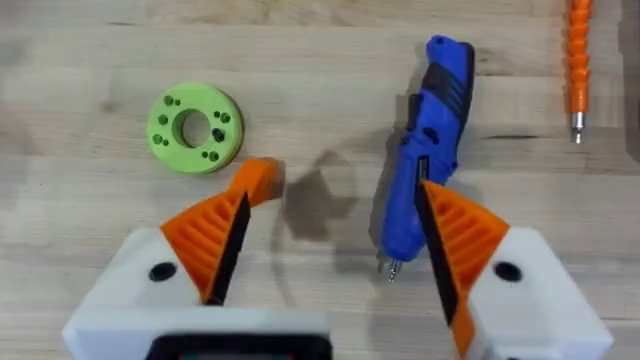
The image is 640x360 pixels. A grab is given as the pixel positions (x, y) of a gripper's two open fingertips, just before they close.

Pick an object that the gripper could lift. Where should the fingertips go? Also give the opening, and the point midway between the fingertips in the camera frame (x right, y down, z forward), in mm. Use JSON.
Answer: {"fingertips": [[199, 126], [210, 76]], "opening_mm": 51, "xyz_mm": [-119, -73, 364]}

